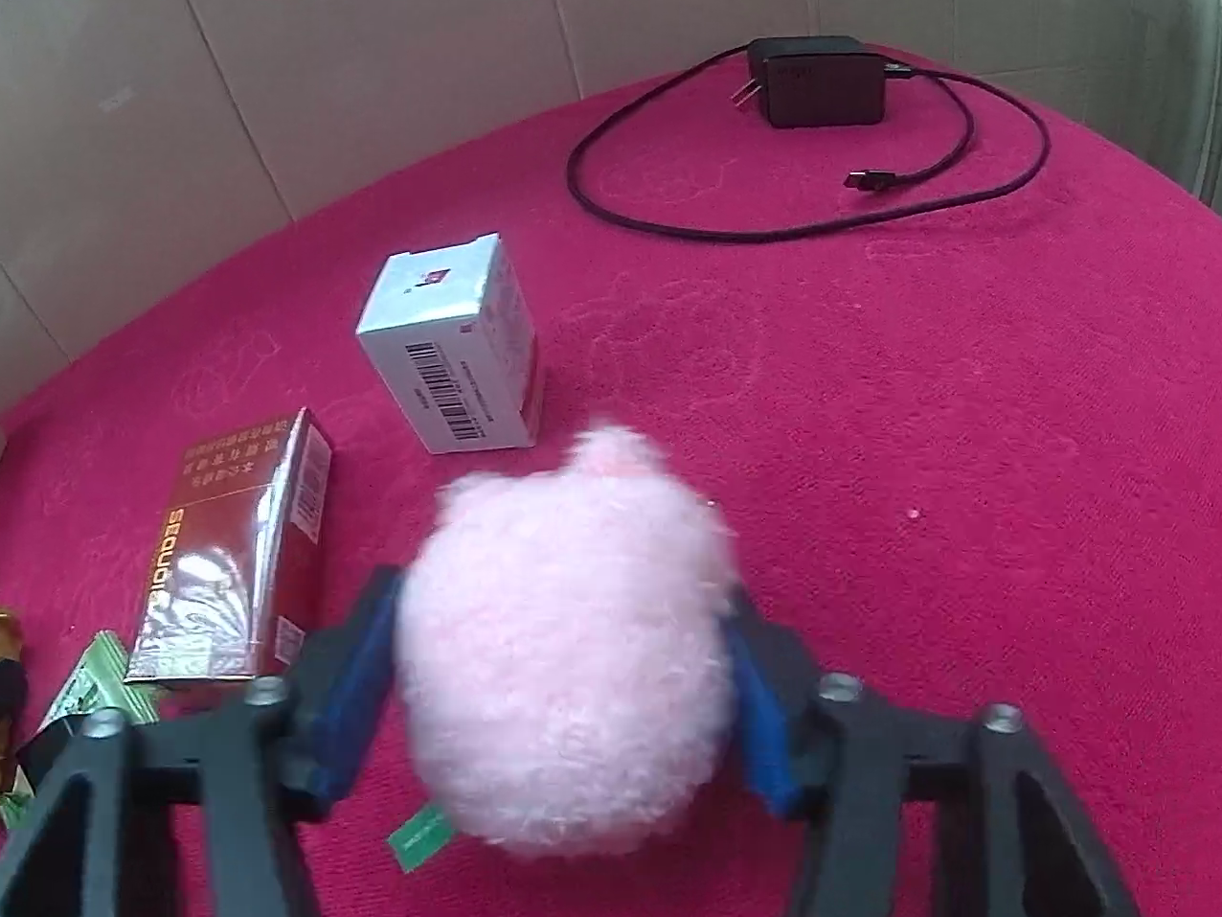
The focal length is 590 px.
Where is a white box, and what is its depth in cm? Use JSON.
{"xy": [443, 331], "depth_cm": 13.6}
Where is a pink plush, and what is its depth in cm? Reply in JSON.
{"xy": [566, 685], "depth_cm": 8.0}
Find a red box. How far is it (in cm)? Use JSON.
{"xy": [231, 603], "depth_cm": 12.7}
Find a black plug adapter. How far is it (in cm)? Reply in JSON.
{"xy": [810, 80], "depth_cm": 23.6}
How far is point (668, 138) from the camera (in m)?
0.28
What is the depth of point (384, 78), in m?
0.29
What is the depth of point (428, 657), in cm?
8.9
